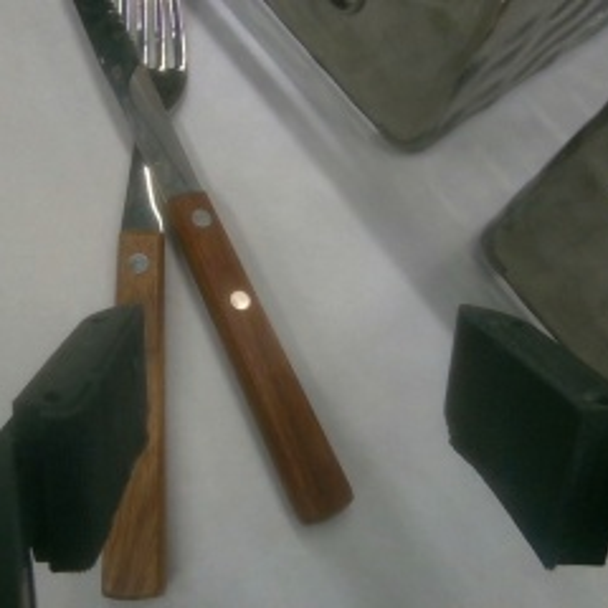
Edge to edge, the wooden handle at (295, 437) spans 1.5 cm.
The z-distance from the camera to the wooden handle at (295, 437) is 14.6 cm.
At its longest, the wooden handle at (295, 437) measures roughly 9.8 cm.
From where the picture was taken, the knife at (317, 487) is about 14.2 cm away.
